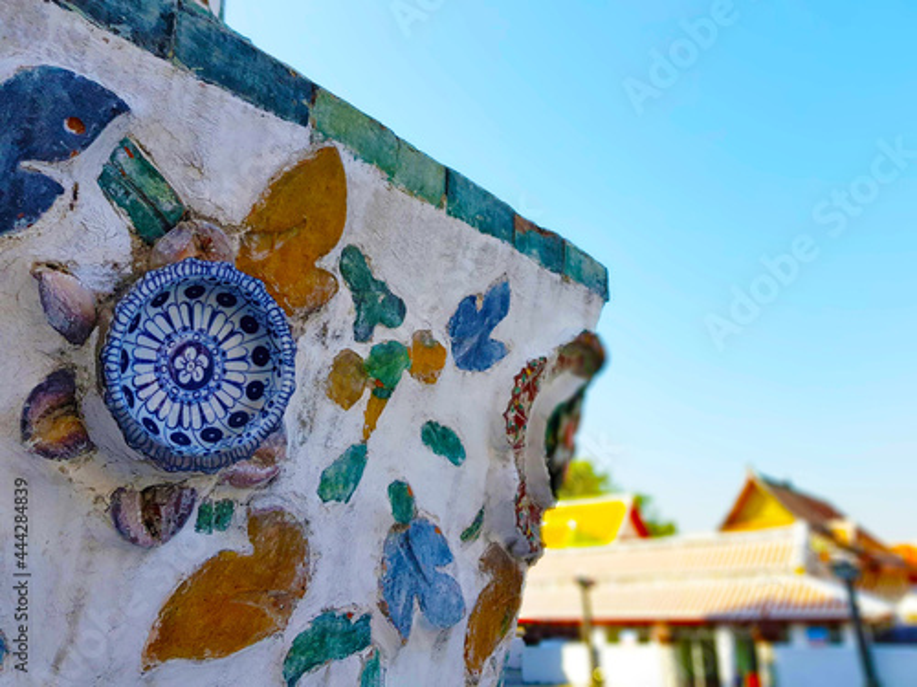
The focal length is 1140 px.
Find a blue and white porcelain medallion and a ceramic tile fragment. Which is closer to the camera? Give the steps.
Blue and white porcelain medallion: pixel (198, 365), depth ≈ 55.3 cm
Ceramic tile fragment: pixel (298, 231), depth ≈ 61.5 cm
Comparison: 55.3 < 61.5
Closer: blue and white porcelain medallion
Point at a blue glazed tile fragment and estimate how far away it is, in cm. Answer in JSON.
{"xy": [419, 577], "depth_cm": 68.3}
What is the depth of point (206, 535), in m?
0.567
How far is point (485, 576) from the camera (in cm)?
74.9
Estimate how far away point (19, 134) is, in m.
0.512
